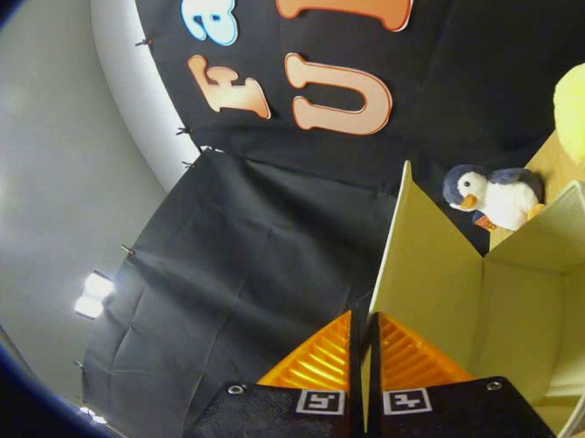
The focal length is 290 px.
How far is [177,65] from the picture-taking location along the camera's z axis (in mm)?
847

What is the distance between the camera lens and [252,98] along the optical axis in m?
0.860

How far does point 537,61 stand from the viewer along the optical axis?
31.5 cm

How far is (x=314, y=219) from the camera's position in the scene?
1.067 m

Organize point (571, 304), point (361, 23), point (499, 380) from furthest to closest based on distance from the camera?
point (361, 23) → point (571, 304) → point (499, 380)

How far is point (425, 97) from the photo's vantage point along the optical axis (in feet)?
1.871

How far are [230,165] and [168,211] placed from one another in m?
0.358

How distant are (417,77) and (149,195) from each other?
7.426ft

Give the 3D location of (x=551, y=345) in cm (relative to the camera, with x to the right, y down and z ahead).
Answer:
(31.2, 20.8, 22.0)

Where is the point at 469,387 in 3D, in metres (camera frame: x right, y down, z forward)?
(0.048, 0.062, 0.060)

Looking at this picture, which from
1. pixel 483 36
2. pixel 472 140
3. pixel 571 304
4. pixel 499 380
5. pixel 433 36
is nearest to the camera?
pixel 499 380

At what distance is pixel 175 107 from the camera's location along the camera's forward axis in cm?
113.9

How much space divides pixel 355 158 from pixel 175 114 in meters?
0.999

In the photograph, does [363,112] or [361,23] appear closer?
[361,23]

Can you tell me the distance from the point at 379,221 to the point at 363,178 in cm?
19.6

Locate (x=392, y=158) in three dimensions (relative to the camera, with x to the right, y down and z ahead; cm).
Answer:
(31.2, -22.1, 84.3)

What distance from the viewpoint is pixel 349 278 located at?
3.098ft

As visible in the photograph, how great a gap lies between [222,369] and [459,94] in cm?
115.7

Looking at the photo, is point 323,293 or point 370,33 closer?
point 370,33

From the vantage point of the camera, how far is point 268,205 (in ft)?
3.673

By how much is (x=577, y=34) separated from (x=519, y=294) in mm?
551

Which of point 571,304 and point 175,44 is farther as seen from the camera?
point 175,44

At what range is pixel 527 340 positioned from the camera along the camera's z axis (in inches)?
8.95
